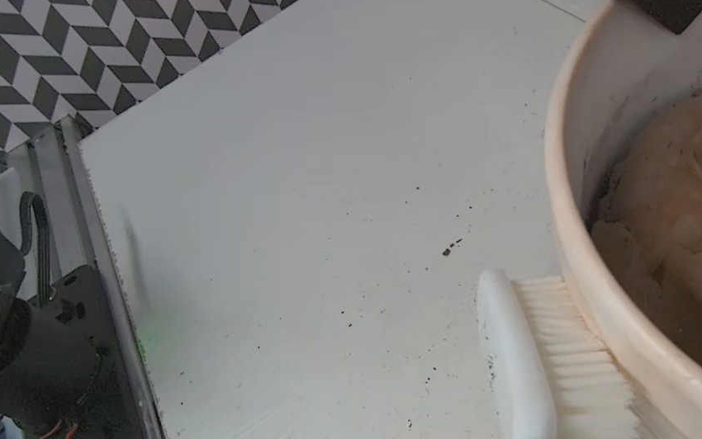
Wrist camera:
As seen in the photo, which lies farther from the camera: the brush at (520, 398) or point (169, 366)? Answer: point (169, 366)
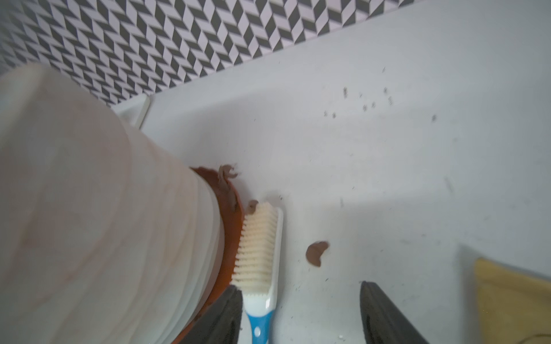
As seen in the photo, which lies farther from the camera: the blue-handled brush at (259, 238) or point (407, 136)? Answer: point (407, 136)
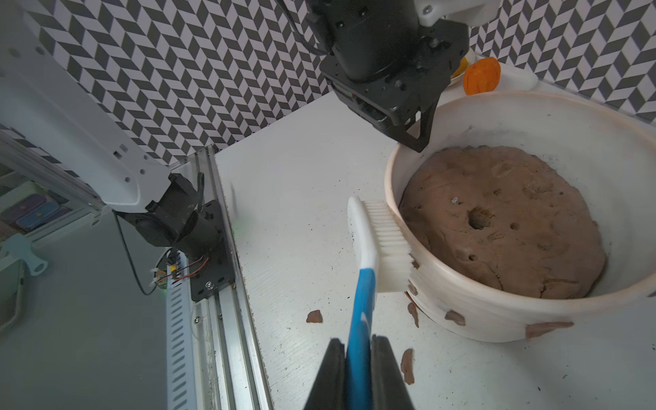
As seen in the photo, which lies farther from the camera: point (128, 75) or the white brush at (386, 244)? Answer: point (128, 75)
